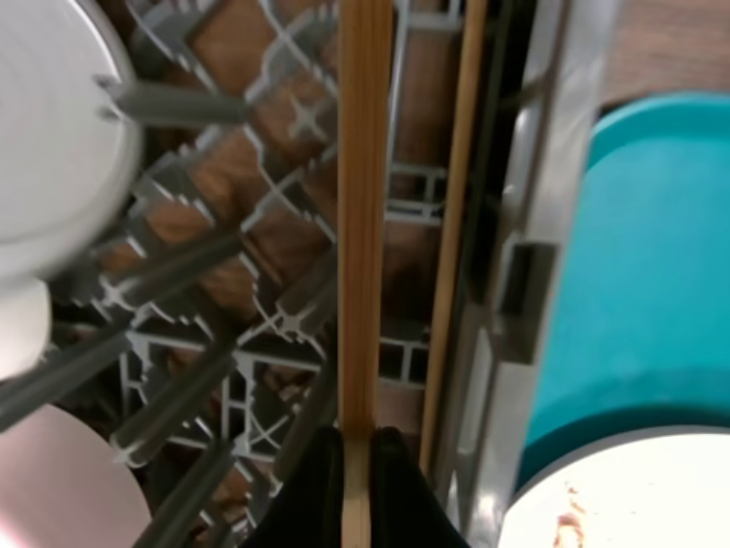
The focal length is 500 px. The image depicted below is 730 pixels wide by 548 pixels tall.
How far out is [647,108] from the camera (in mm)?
175

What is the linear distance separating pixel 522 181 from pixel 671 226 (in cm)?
11.7

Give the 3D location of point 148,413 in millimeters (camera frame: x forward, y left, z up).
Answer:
(167, 74, -48)

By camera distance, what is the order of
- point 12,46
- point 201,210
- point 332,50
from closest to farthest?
point 12,46, point 332,50, point 201,210

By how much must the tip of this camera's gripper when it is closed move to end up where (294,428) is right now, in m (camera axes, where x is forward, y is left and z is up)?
(0.078, 0.022, -0.020)

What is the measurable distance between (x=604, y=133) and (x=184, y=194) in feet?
0.541

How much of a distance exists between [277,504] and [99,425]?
20.9cm

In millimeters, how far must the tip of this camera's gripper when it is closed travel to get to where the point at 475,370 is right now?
74

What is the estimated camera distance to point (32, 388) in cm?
17.8

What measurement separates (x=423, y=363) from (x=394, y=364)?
0.012 m

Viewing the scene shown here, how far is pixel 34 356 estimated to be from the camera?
194 millimetres

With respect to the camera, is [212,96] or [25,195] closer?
[25,195]

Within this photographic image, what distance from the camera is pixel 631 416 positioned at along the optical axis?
21.7cm

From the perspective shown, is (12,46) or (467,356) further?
(467,356)

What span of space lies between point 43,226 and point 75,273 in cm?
9.6

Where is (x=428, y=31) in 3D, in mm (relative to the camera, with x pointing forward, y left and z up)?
(178, -23, 88)

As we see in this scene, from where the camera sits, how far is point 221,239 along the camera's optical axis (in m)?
0.193

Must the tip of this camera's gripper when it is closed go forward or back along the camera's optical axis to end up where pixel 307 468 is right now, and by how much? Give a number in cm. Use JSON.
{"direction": "back", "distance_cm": 2.1}

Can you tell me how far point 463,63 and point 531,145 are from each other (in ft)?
0.253

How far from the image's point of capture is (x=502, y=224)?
13.8cm

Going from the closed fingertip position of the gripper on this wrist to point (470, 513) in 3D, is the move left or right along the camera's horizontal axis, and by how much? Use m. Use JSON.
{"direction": "right", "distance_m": 0.030}

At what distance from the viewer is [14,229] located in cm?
12.9

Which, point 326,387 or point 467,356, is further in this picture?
point 326,387

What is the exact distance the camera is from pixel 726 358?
20.4 cm

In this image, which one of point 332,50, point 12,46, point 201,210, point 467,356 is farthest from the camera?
point 201,210

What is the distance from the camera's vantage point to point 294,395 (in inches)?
8.99

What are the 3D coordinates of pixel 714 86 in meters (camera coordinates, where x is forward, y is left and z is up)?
(0.182, -0.128, 0.069)
